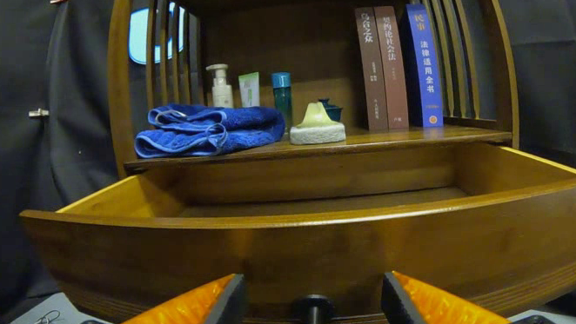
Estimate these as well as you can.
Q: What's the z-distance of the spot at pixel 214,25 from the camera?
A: 634 millimeters
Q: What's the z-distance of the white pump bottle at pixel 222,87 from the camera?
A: 574 millimeters
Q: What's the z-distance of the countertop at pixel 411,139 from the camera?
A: 310 millimeters
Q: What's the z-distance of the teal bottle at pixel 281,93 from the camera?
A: 561 millimeters
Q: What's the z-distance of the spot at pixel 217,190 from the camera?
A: 476 millimeters
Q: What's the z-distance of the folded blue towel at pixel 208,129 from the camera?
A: 355 millimeters
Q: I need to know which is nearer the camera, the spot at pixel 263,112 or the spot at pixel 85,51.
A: the spot at pixel 263,112
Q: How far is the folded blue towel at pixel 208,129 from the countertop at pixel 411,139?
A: 251 millimeters
